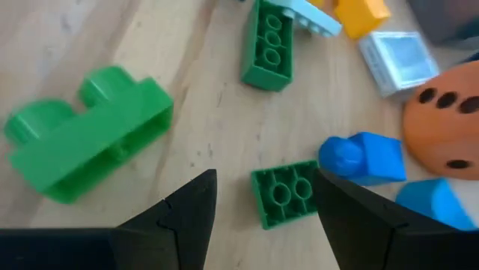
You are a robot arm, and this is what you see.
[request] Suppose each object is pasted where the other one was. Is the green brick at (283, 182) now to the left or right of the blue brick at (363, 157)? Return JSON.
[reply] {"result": "right"}
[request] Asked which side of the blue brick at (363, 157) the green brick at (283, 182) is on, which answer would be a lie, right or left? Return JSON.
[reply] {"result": "right"}
